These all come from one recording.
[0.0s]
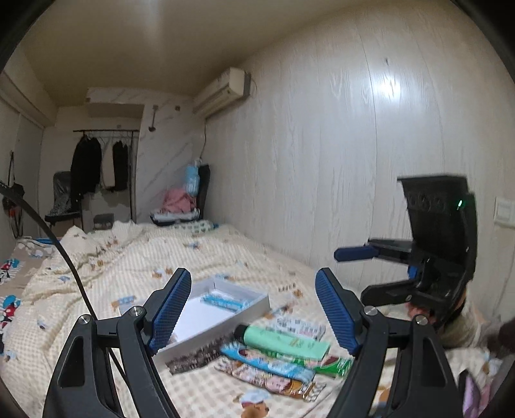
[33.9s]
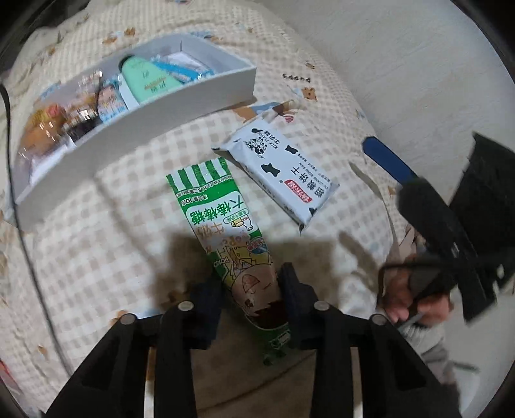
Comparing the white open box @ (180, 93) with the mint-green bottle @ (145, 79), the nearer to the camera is the white open box.
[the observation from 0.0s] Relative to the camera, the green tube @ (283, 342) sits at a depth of 241 millimetres.
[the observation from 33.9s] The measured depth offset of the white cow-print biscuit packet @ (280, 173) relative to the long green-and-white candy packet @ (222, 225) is 22 millimetres.
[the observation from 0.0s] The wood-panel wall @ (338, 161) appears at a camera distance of 798 millimetres.
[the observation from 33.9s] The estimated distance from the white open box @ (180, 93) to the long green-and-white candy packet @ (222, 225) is 104 millimetres.
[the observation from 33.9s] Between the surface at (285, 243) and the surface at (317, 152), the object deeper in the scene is the surface at (317, 152).
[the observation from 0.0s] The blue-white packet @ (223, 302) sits 403 millimetres from the camera.
